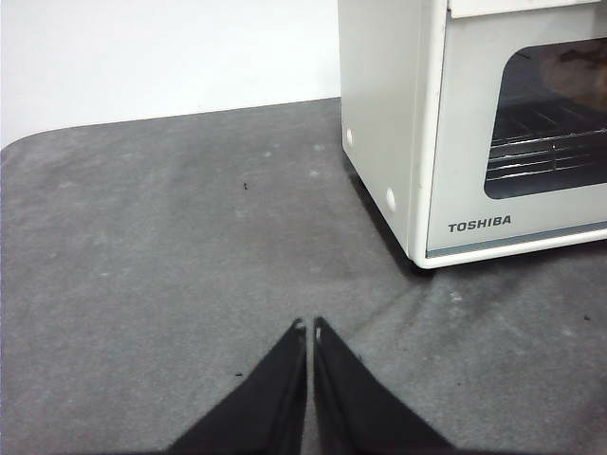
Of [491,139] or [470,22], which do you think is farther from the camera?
[491,139]

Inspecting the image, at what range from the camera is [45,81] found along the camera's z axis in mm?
628

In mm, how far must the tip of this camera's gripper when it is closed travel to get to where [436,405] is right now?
136

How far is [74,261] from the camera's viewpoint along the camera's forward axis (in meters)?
0.37

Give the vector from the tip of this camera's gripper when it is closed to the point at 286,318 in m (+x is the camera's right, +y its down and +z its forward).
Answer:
(-0.016, 0.035, 0.160)

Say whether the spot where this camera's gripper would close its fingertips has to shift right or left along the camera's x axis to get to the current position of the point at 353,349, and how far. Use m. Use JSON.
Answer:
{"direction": "right", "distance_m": 0.026}

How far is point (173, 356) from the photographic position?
0.27m

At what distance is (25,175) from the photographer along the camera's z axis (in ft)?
1.74

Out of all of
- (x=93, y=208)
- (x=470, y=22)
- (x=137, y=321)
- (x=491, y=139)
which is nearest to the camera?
(x=470, y=22)

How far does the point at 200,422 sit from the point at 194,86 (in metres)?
0.66

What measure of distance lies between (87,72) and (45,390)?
1.706 feet

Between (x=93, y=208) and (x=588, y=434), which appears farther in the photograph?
(x=93, y=208)

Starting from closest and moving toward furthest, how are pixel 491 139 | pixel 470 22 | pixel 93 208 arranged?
pixel 470 22 < pixel 491 139 < pixel 93 208

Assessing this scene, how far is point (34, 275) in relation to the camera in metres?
0.36

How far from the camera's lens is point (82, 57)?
0.62 m

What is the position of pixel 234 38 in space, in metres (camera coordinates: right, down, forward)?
(-0.112, -0.280, 0.637)

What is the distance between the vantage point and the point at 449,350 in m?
0.26

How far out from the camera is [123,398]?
0.25 metres

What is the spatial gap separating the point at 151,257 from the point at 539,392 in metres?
0.30

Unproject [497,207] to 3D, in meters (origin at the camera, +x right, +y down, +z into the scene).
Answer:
(0.116, -0.013, 0.268)

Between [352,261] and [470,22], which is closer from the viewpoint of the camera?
[470,22]

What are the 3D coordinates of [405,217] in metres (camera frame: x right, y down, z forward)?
(0.062, -0.007, 0.280)

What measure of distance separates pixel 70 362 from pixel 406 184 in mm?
240

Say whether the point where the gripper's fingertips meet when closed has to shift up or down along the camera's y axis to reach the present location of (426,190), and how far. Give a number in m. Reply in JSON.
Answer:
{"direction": "up", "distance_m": 0.049}

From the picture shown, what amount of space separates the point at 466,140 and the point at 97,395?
0.26 metres

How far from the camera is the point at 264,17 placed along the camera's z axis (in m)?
0.63

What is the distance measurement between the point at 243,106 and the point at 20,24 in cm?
31.8
